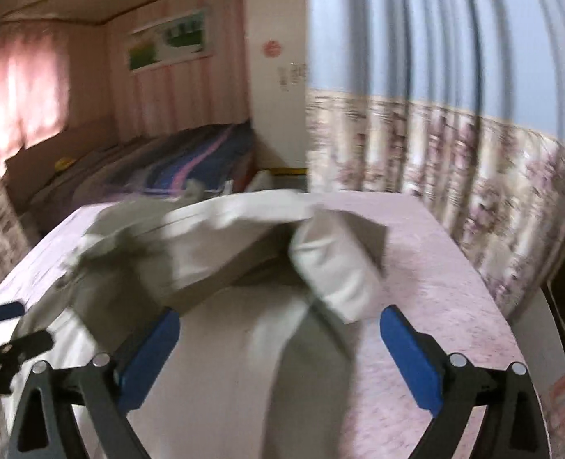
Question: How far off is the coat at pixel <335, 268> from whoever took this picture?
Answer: 22.4 centimetres

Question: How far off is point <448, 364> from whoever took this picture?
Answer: 6.1 centimetres

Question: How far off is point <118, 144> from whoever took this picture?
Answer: 279.4 centimetres

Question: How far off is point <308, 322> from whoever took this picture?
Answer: 26.7 centimetres

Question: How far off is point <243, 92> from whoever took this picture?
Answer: 280.6 centimetres

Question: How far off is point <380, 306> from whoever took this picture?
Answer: 29.4 centimetres

